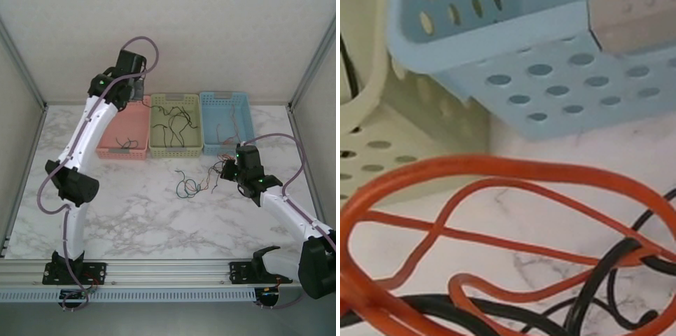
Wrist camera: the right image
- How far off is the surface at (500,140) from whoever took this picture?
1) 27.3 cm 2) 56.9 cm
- 1
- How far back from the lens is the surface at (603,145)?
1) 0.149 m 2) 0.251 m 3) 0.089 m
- 2
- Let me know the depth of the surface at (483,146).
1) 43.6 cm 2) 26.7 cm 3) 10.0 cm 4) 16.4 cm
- 2
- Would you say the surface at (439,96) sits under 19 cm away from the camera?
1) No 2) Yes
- 1
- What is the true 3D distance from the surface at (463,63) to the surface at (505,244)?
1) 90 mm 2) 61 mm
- 1
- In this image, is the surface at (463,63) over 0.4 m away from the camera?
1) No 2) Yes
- 1
